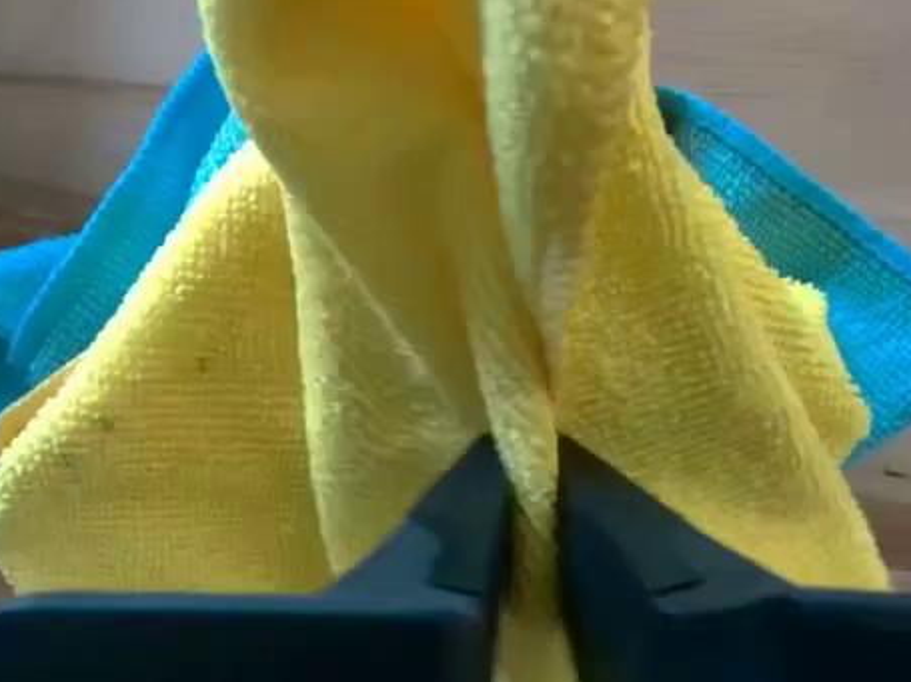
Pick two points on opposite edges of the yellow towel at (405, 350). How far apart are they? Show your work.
Physical size ≈ 13.3 cm
Opposite edges: (89, 350), (835, 350)
Size in pixels = 835 − 89 = 746 px
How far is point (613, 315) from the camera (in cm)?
10.1
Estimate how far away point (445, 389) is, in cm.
10.1
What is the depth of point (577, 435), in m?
0.10
